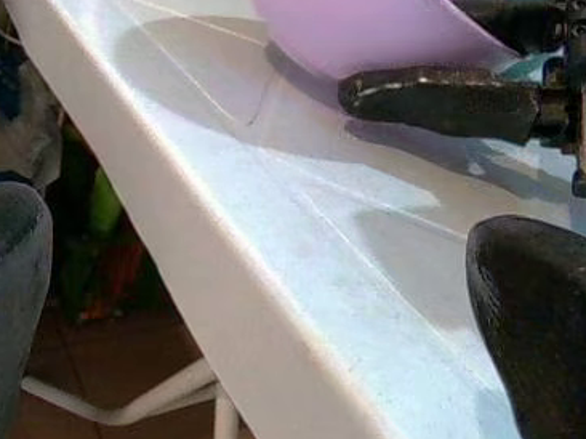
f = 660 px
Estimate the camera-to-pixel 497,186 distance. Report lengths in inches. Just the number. 9.3
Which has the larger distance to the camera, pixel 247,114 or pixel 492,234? pixel 247,114
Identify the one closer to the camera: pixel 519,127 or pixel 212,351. pixel 212,351
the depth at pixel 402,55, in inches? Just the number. 8.8
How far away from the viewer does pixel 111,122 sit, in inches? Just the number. 9.4
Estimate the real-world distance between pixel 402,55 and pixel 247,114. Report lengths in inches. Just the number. 2.3
